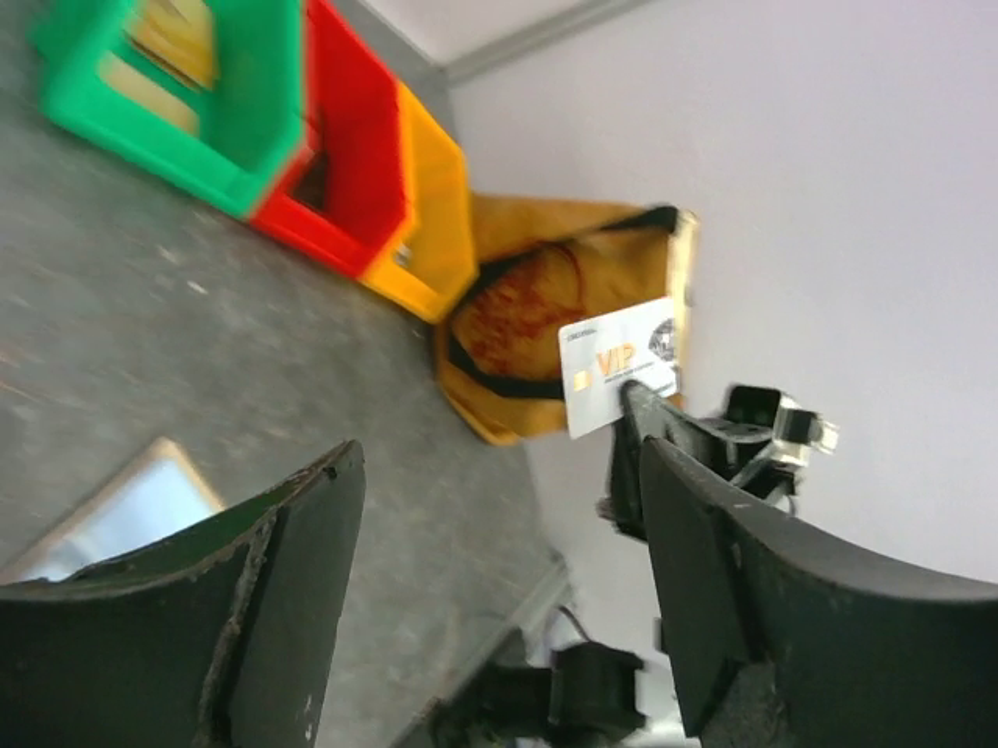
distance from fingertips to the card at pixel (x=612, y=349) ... 16 centimetres
